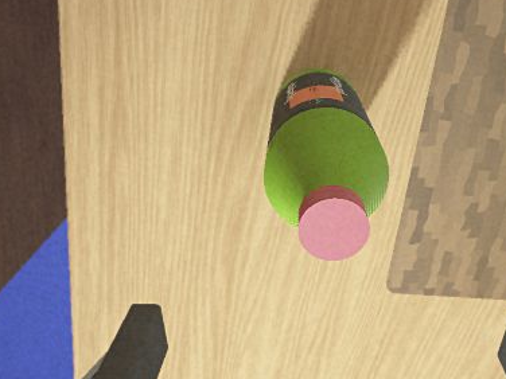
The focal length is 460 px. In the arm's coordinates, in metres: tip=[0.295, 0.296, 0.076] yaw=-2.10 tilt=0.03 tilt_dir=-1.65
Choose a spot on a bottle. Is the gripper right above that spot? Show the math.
Bottle: at (324, 163)
Going straight down, the gripper lands at: (324, 236)
Gap right in the picture ≈ 0.000 m
Gap up in the picture ≈ 0.021 m
Picture right, in the arm's axes = (cos(yaw), sin(yaw)) = (cos(-2.10), sin(-2.10)) = (-0.505, -0.863)
Picture up, in the arm's axes = (-sin(yaw), cos(yaw)) = (0.863, -0.505)
Move = gap right · picture right + gap up · picture up = 0.000 · (-0.505, -0.863) + 0.021 · (0.863, -0.505) = (0.018, -0.011) m
Goal = tip + move = (0.295, 0.296) + (0.018, -0.011) = (0.313, 0.285) m
Length of the move = √(0.018² + (-0.011)²) = 0.021 m
Lined up (within 0.02 m)? 0.021 ≥ 0.02, so no
